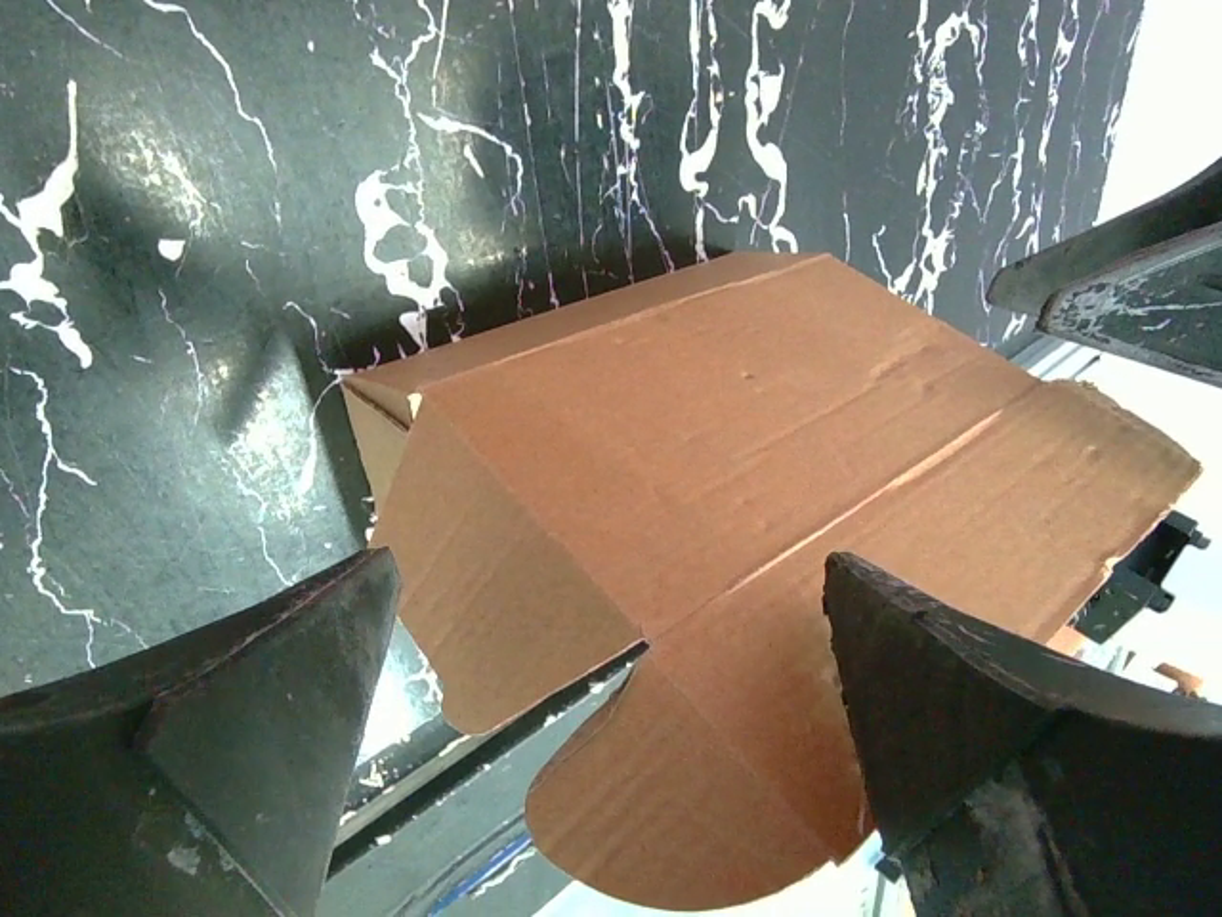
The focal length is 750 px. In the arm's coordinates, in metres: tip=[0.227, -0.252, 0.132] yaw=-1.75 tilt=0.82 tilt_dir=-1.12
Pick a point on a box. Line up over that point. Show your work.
Box: at (631, 467)
Spot straight below the gripper: (536, 519)
Error right in the image ≈ 0.028 m
Error up in the image ≈ 0.005 m
Image right, in the arm's axes = (cos(yaw), sin(yaw)) = (cos(-1.75), sin(-1.75)) = (-0.178, -0.984)
Image up, in the arm's axes = (-sin(yaw), cos(yaw)) = (0.984, -0.178)
Move = error right * image right + error up * image up = 0.028 * (-0.178, -0.984) + 0.005 * (0.984, -0.178) = (0.000, -0.028) m
Goal = tip + move = (0.227, -0.252) + (0.000, -0.028) = (0.227, -0.280) m
Length of the move = sqrt(0.000^2 + (-0.028)^2) = 0.028 m
Already lined up (within 0.02 m)? 0.028 >= 0.02, so no
